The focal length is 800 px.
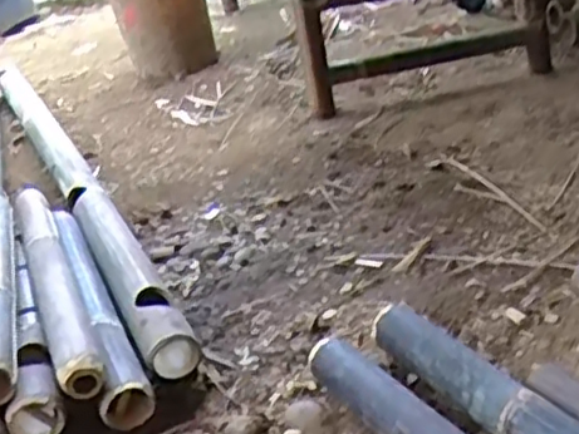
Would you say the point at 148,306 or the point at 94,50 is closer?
the point at 148,306

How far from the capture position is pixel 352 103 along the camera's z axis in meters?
1.788

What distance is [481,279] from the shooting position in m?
1.115

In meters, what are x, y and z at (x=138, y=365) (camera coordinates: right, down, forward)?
(-0.179, 0.177, 0.957)

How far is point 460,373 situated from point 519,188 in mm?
563

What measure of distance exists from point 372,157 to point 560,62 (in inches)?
21.13

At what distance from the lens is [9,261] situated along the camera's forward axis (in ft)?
3.754

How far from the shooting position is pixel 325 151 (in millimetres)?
1569

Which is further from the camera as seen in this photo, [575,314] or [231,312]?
[231,312]

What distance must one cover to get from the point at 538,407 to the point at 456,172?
0.696m

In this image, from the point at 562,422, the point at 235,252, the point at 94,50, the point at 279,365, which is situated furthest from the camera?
the point at 94,50

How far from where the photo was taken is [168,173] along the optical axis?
159.6 centimetres

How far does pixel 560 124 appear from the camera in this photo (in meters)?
1.533

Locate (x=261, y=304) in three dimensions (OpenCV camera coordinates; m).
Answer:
(-0.039, 0.125, 1.145)

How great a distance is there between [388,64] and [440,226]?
23.21 inches

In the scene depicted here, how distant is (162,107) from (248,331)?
3.206ft

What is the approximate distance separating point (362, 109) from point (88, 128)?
643 mm

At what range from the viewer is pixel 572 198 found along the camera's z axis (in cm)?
128.4

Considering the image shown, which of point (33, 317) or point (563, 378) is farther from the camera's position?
point (33, 317)

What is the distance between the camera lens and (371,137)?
5.168 feet

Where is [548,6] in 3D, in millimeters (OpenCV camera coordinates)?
(546, -444, 1668)

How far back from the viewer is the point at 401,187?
139.7 cm

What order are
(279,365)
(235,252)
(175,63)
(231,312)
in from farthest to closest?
(175,63) > (235,252) > (231,312) > (279,365)
